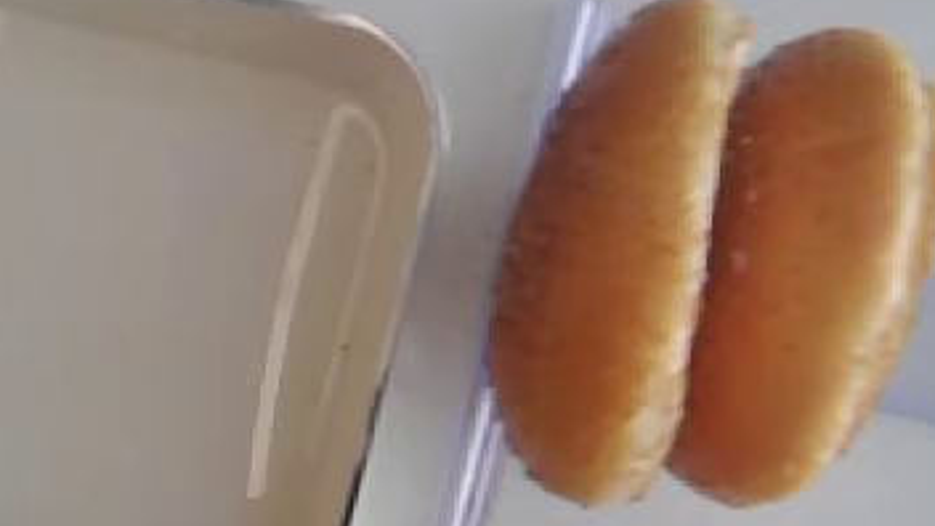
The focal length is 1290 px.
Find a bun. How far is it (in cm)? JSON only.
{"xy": [601, 277], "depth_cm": 20.3}
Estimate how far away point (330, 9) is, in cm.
30.8
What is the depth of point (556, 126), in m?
0.226
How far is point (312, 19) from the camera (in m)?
0.298
